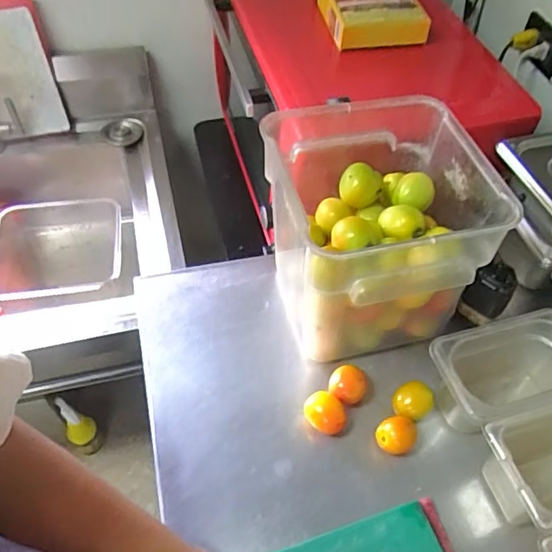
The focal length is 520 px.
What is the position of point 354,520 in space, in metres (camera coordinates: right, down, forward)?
(0.081, 0.251, 0.521)

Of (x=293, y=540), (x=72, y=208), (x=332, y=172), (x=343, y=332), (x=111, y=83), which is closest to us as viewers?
(x=293, y=540)

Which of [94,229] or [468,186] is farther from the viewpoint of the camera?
[94,229]

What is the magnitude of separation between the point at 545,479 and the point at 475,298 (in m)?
0.222

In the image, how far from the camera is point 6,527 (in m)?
0.403

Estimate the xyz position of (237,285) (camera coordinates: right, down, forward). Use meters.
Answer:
(-0.051, 0.014, 0.716)

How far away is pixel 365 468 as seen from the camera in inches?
22.00

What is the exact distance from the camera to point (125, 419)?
1.522 metres

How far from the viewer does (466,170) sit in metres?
0.563

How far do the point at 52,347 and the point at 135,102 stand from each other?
59.8 centimetres

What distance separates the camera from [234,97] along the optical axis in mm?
1188

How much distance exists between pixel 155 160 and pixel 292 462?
30.62 inches

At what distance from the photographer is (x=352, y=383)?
0.588m

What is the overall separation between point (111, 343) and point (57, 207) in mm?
350

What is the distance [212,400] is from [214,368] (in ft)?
0.142

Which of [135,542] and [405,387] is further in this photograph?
[405,387]

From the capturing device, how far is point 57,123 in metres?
1.132

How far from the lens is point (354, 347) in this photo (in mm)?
622

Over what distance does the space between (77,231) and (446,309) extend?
30.17 inches

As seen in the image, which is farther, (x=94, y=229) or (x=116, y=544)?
(x=94, y=229)

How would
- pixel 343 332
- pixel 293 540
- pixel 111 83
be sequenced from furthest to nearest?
1. pixel 111 83
2. pixel 343 332
3. pixel 293 540

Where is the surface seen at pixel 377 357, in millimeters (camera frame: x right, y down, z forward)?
(128, 103, 649)

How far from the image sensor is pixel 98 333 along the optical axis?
84.1cm
